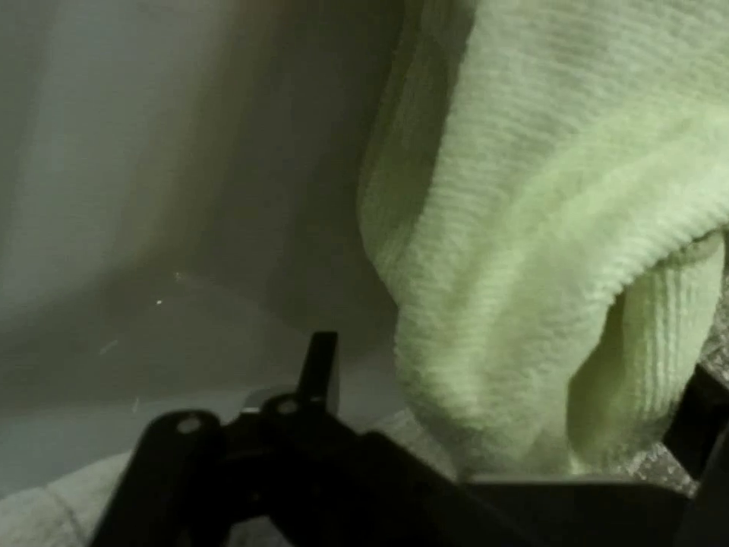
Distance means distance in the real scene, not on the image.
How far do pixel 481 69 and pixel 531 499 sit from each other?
0.076 meters

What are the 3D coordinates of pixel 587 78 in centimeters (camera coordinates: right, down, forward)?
(4.1, -3.6, 10.1)

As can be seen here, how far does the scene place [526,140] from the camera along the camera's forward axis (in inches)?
4.12

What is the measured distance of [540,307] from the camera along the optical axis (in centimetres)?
10.4

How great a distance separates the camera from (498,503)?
88 mm

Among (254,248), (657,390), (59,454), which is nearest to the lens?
(657,390)

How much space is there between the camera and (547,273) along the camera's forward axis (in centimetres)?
10.4

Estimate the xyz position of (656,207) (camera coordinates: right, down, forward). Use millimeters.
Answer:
(54, -12, 101)

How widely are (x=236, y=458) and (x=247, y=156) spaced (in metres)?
0.105

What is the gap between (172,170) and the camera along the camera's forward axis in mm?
177

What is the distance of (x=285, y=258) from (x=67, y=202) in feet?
0.232

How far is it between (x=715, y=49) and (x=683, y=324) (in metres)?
0.053

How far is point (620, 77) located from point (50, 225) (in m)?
0.137

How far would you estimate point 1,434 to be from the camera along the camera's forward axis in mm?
135

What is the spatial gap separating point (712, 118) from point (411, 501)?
92 millimetres

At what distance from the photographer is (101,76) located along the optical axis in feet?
0.459

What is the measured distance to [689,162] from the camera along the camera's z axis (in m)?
0.104

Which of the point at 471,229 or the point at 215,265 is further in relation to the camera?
the point at 215,265

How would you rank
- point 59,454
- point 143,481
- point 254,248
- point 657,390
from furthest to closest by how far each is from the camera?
point 254,248
point 59,454
point 657,390
point 143,481

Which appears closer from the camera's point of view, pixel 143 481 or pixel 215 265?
pixel 143 481

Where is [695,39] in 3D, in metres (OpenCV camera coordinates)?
(0.061, -0.043, 0.101)

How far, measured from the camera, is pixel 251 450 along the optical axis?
0.365 ft

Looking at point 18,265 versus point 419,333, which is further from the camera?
point 18,265
